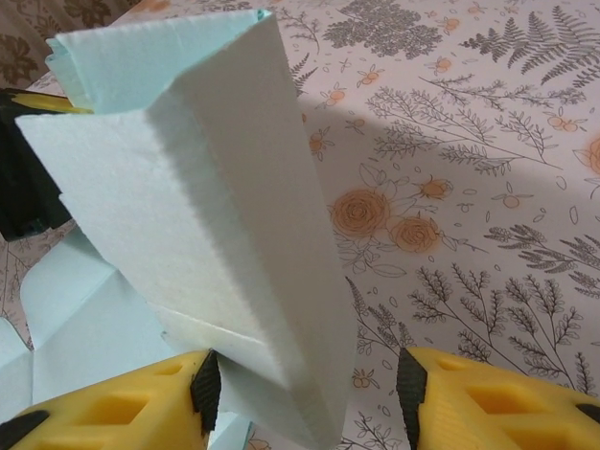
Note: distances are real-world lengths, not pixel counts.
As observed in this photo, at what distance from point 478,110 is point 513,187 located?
0.247ft

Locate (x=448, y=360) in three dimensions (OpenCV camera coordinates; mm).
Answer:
(32, 30, 81)

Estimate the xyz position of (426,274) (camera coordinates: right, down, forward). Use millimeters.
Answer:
(77, 30, 229)

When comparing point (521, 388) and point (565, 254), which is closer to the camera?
point (521, 388)

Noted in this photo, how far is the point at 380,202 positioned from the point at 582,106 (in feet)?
0.527

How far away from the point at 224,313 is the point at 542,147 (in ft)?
0.863

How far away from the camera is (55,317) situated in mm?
223

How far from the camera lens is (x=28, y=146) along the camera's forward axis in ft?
0.543

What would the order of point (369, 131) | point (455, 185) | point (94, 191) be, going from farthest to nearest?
point (369, 131) > point (455, 185) > point (94, 191)

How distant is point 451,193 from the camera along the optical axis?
25.3cm

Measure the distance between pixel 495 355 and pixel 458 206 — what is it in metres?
0.096

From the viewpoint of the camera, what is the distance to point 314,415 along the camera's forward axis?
0.101 m

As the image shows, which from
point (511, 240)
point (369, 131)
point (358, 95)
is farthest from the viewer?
point (358, 95)

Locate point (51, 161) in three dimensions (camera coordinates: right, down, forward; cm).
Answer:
(-4.4, -1.1, 6.7)

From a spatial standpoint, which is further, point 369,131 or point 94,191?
point 369,131

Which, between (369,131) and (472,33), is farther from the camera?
(472,33)

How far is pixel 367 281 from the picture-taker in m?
0.236

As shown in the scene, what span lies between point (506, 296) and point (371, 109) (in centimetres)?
18.3

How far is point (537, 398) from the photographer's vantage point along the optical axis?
0.064 m

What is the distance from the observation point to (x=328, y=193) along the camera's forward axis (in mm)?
280

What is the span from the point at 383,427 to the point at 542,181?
0.183m

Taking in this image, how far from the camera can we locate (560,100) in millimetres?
270

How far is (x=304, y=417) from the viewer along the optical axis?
0.327ft
